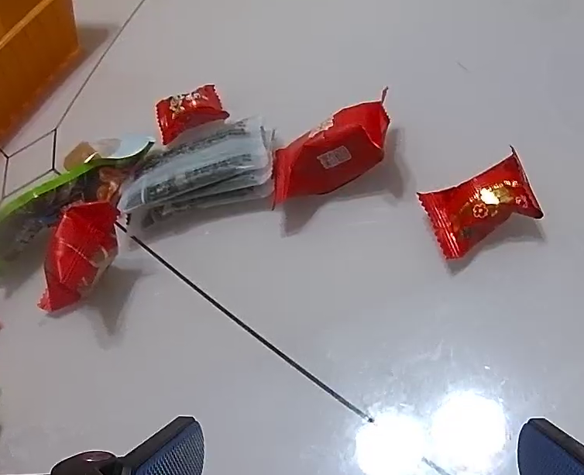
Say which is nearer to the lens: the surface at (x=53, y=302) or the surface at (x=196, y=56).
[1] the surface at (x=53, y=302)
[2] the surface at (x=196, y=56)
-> [1]
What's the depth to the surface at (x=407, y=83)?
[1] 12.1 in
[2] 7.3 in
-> [1]
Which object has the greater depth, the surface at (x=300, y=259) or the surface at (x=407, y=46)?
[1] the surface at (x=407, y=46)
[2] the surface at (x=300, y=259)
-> [1]
